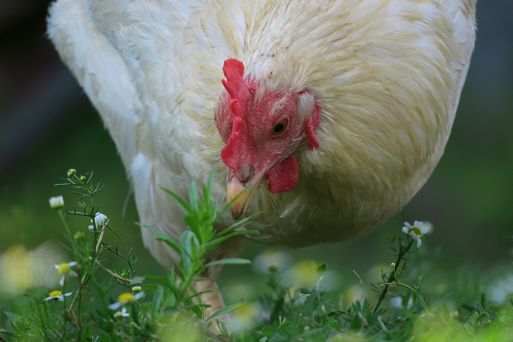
What's the depth of the small daisy near (125,299) in this frame?
about 32.9 cm

Q: distance between the small daisy near (125,299) and the spot at (298,59)?
about 16.2 cm

i need the depth for the spot at (198,78)
about 46.8 cm

is the spot at (412,85) further away than 60 cm from cam
no

does the camera sit more than 80 cm from the spot at (298,59)
no

What distance is there between the spot at (391,146) and the spot at (198,78)?
about 13.0 cm

How far into the scene is the spot at (391,146), counting from the camera?
about 43.2 cm

